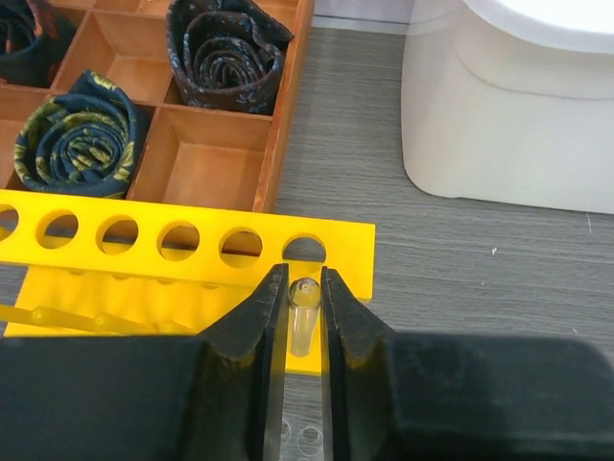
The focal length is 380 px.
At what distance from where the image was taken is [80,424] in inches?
1.17

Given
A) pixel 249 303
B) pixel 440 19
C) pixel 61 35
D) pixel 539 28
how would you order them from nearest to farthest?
pixel 249 303 → pixel 539 28 → pixel 440 19 → pixel 61 35

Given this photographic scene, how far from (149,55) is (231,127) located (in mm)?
131

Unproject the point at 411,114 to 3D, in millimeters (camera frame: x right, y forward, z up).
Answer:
(77, 278, 87)

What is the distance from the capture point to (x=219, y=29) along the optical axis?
11.26 inches

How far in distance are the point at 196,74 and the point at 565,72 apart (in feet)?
0.77

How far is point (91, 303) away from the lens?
25.1 centimetres

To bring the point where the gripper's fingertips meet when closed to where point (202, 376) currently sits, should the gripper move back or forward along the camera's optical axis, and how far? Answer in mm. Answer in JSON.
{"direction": "back", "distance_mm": 110}

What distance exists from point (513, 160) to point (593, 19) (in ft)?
0.35

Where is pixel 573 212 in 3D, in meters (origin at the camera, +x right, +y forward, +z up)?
(0.210, 0.294, 0.015)

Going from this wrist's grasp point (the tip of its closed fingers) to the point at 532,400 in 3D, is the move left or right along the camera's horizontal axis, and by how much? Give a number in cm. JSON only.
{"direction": "right", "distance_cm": 2.1}

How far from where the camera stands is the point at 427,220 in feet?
0.95

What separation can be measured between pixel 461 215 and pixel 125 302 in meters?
0.25

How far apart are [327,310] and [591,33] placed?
0.439 feet

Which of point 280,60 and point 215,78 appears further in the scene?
point 215,78

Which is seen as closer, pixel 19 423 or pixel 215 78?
pixel 19 423

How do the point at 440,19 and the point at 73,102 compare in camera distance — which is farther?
the point at 73,102

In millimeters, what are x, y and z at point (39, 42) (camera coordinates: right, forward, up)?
(-187, 260, 132)

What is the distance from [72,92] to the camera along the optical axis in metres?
0.26

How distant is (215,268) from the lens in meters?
0.18

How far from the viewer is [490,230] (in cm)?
28.8

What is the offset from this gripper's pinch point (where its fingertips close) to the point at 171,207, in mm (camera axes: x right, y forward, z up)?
(-68, 44, 29)

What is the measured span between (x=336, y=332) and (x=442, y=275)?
21.4 cm

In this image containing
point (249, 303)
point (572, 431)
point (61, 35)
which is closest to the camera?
point (572, 431)

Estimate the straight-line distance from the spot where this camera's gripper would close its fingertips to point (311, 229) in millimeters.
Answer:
44

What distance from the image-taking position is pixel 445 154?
9.48 inches

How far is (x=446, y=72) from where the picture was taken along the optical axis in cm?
19.4
